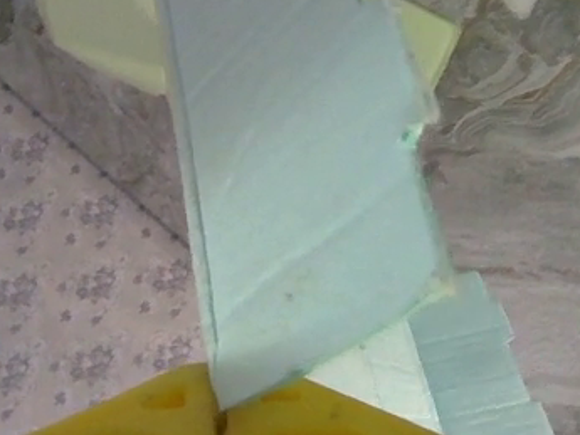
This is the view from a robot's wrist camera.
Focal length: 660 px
the spot at pixel (320,29) → the spot at pixel (116,272) length (centimeters) = 69.6
the spot at pixel (486,212) observed depth (centimeters) = 37.0
depth diff the spot at pixel (116,272) - the spot at pixel (150,415) (centimeters) = 66.8
range to the spot at pixel (343,108) (centimeters) = 7.9
the spot at pixel (231,113) distance to camera (centimeters) = 9.3
the spot at pixel (320,29) observed depth (centimeters) = 8.4
